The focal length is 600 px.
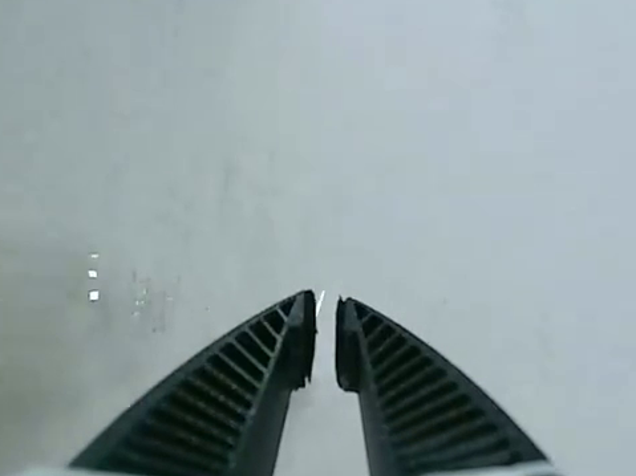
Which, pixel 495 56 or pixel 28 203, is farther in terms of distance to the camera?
pixel 495 56

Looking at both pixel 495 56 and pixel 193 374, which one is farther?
pixel 495 56

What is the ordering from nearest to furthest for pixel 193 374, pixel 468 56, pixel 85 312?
pixel 193 374, pixel 85 312, pixel 468 56

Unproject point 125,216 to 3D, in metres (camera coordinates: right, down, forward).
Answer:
(-0.081, -0.009, 0.257)

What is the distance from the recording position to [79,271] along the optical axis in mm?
243

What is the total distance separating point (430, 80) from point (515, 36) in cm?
7.8

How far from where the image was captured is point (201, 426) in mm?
93

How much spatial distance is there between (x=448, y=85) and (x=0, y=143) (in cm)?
22.6

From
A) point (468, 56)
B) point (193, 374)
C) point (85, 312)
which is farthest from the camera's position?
point (468, 56)

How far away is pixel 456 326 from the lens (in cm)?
26.7

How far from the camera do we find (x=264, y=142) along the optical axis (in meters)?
0.289

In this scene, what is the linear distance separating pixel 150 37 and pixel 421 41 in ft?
0.498

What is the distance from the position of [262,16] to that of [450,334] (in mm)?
199

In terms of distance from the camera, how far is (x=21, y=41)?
28.9cm

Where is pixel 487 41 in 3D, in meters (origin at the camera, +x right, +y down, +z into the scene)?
(0.105, -0.121, 0.360)

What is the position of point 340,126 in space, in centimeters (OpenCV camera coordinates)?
(1.2, -5.7, 30.4)

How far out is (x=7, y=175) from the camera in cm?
25.5

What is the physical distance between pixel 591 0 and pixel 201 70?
278mm

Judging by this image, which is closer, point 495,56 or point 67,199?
point 67,199

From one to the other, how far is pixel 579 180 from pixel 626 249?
44 mm

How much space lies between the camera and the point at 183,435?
0.091 metres

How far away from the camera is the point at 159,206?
0.262 meters

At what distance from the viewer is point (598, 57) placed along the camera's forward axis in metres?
0.374
